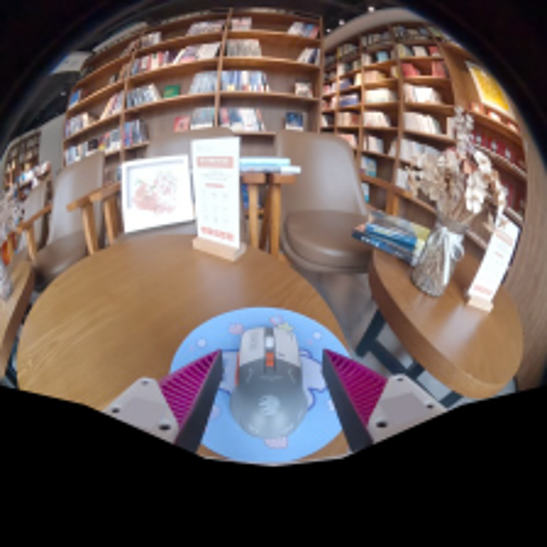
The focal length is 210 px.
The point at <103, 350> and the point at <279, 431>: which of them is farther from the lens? the point at <103, 350>
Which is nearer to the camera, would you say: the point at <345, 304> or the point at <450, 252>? the point at <450, 252>
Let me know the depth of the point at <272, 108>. 155.5 centimeters
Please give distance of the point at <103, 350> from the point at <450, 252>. 55.1 centimeters
